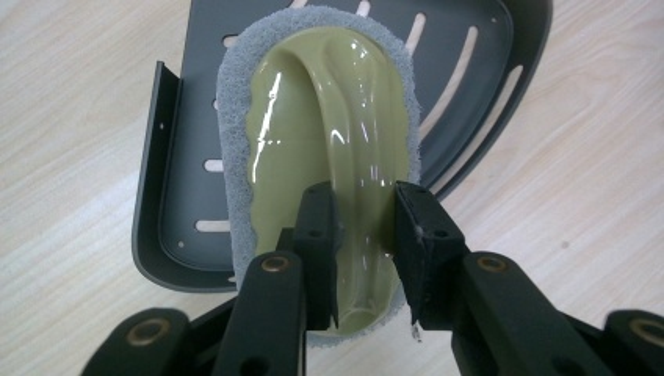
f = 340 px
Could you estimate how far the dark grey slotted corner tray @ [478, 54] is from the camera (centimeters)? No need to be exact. 24 cm
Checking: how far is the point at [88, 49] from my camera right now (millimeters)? 211 mm
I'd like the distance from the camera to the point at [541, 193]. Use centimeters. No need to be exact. 26 cm
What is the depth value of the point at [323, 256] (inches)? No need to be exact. 3 in
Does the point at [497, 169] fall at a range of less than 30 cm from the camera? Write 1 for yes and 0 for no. 1
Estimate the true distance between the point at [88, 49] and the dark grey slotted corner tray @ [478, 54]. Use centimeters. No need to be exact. 26 cm
